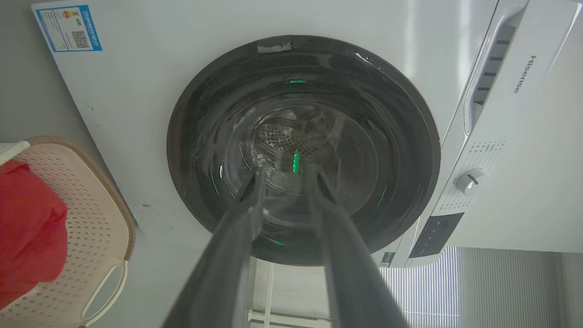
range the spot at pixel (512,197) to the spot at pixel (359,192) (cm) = 37
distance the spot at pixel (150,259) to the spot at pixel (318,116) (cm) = 74
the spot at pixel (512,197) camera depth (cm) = 50
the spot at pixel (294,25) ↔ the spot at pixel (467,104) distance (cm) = 31
